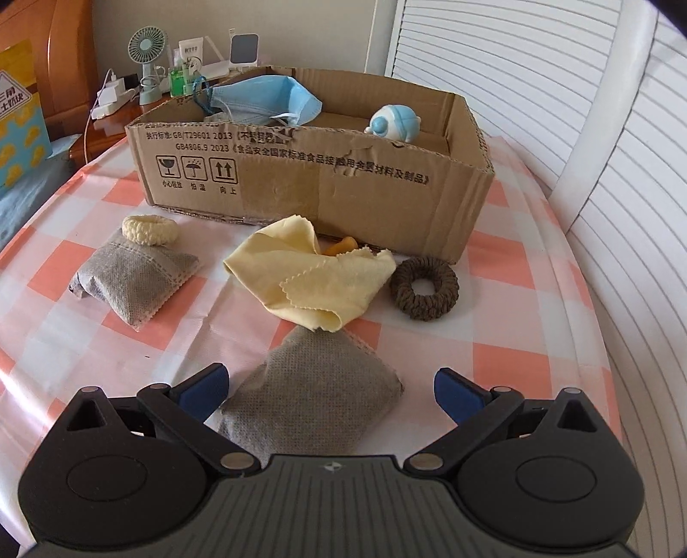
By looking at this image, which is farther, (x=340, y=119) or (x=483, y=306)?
(x=340, y=119)

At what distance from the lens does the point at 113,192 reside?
0.831 feet

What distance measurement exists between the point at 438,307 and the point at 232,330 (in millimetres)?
118

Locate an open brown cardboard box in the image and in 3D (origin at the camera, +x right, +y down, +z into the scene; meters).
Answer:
[318,180], at (-0.009, -0.069, 0.185)

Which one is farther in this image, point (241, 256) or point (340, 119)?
point (340, 119)

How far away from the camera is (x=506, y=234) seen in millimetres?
250

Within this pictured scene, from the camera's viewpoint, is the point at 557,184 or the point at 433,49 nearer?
the point at 557,184

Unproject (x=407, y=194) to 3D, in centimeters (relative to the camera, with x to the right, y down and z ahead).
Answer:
(4.3, -5.8, 17.7)

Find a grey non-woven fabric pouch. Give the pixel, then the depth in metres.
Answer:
[316, 397], 0.141 metres

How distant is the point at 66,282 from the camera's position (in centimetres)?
18.2

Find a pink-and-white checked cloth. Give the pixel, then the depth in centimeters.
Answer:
[494, 356], 17.0 centimeters

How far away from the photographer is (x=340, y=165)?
174 millimetres

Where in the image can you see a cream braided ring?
(150, 230)

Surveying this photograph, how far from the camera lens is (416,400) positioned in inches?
6.02

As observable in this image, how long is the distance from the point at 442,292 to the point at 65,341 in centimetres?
24.1

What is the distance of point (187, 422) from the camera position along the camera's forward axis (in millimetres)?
71

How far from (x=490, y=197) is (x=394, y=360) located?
22.1 cm

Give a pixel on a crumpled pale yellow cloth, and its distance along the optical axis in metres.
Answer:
[311, 275], 0.168 metres

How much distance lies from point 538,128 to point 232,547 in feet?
1.758

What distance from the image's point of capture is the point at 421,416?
0.147 meters

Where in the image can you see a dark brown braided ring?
(424, 289)

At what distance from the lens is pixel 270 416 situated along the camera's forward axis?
0.445 ft

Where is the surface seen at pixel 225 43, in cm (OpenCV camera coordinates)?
(-31.1, -73.0, 68.0)
